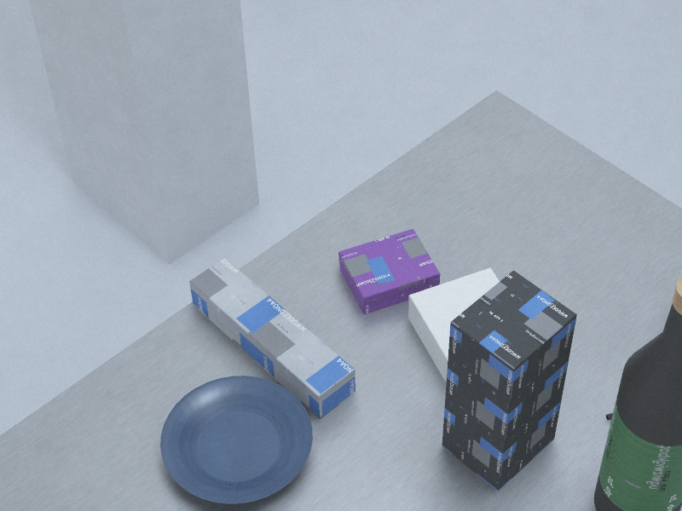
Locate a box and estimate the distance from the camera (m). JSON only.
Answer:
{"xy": [388, 270], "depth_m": 1.353}

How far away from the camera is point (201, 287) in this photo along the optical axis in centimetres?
132.8

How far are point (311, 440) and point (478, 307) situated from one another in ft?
0.74

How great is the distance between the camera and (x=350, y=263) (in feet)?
4.46

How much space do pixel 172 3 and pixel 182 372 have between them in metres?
1.07

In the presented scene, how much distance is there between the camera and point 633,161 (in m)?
2.80

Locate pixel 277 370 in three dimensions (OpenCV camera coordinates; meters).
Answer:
(-0.061, 0.110, 1.281)

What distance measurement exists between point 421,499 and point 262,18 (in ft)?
6.90

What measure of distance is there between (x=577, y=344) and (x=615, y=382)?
0.185ft

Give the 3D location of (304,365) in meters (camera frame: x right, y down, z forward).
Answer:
(-0.034, 0.105, 1.261)

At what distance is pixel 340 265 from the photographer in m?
1.38

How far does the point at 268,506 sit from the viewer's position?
1.21 m

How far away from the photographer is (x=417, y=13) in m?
3.14

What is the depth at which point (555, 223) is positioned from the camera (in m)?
1.43

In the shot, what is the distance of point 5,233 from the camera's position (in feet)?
8.86

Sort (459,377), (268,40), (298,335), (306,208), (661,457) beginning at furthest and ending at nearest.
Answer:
(268,40)
(306,208)
(298,335)
(459,377)
(661,457)

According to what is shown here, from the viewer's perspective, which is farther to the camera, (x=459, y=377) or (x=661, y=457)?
(x=459, y=377)

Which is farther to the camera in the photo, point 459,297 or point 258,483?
point 459,297
